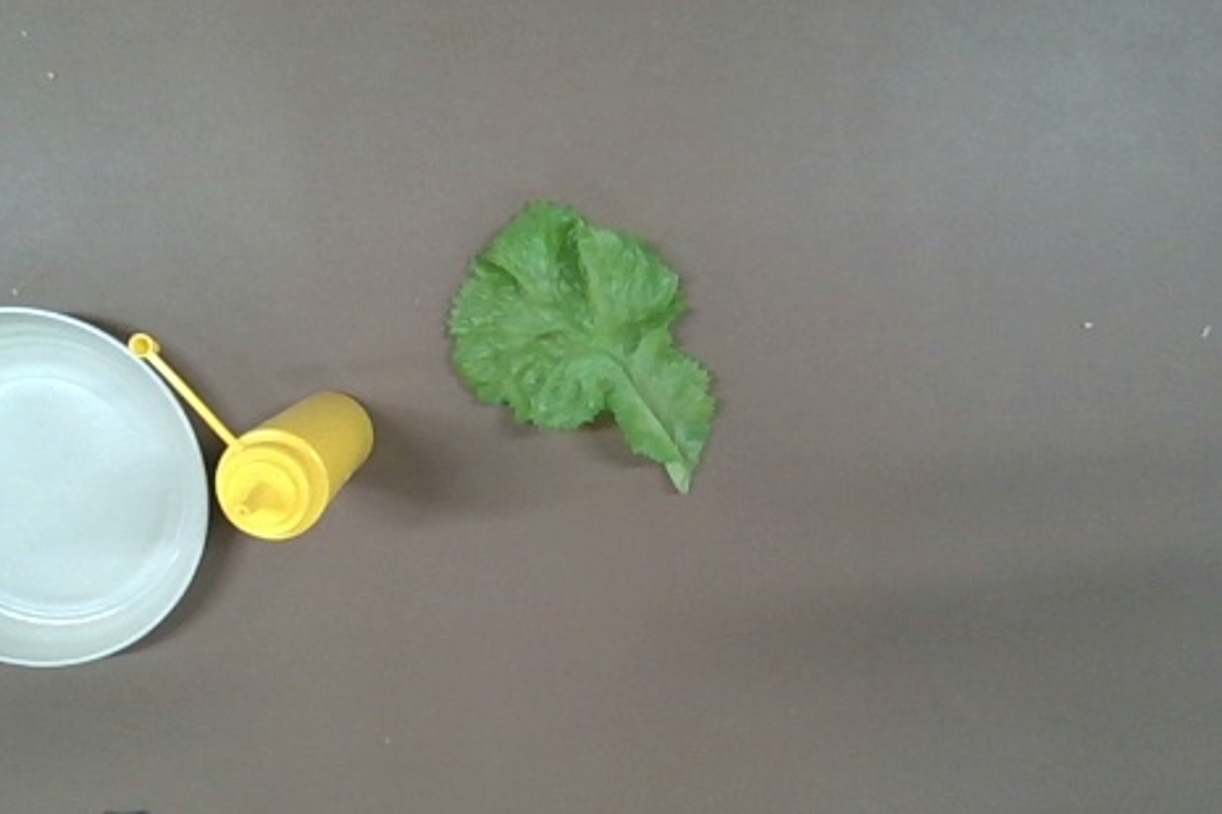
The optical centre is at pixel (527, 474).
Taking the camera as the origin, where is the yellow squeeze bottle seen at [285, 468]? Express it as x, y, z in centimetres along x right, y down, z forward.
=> [-9.7, -0.2, 41.0]
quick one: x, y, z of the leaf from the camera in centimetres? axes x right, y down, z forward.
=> [1.9, -8.6, 53.7]
